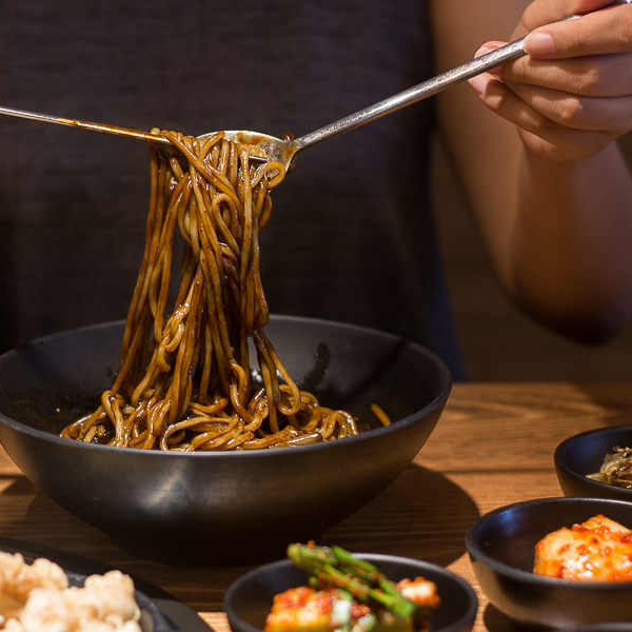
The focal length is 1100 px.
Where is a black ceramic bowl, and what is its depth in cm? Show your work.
Position in the image: (217, 480)
Endpoints: (6, 451), (428, 434)
Size in pixels = √((428 - 6)² + (451 - 434)²) = 422 px
Physical size ≈ 16.8 cm
Depth = focal length · physical size / size in pixels = 1100 · 16.8 / 422 = 43.8 cm
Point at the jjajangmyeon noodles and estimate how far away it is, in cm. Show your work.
Position in the image: (204, 318)
Endpoints: (204, 141), (204, 448)
Size in pixels = 448 - 141 = 307 px
Physical size ≈ 15.0 cm
Depth = focal length · physical size / size in pixels = 1100 · 15.0 / 307 = 53.7 cm
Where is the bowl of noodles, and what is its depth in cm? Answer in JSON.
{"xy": [213, 389], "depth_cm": 55.2}
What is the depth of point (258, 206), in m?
0.544
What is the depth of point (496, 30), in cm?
72.3
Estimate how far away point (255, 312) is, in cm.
54.2
